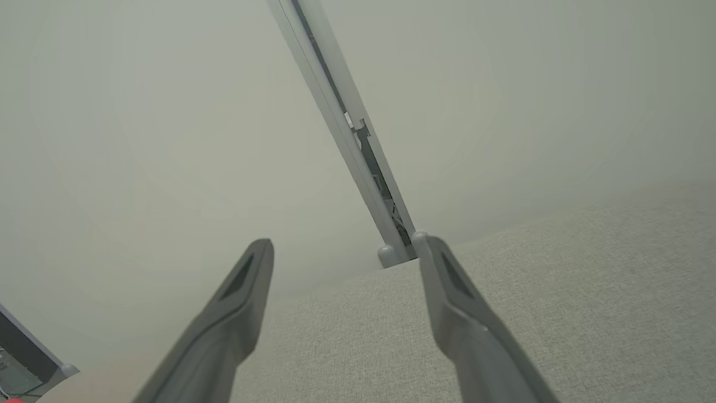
depth of pixel (x=469, y=148)
Options: 3029 mm | 680 mm | 1436 mm
=> 680 mm
whats closer to the camera pixel (x=674, y=65) or pixel (x=543, y=328)
Options: pixel (x=543, y=328) | pixel (x=674, y=65)
=> pixel (x=543, y=328)
Pixel (x=329, y=177): more than 1000 mm from the lens or not?
Options: Yes | No
=> No
Is pixel (x=614, y=324) in front of pixel (x=260, y=119), as seen from the camera?
Options: No | Yes
=> Yes
Pixel (x=692, y=248) closer than 220 mm to the lens?
Options: No | Yes
=> No
Please determine how far apart pixel (x=329, y=177) and pixel (x=260, y=119) are.
Options: 168 mm | 91 mm | 578 mm | 312 mm
=> 168 mm
How much is the distance from pixel (x=543, y=328) to pixel (x=469, y=148)?
Options: 214 mm | 442 mm
=> 442 mm
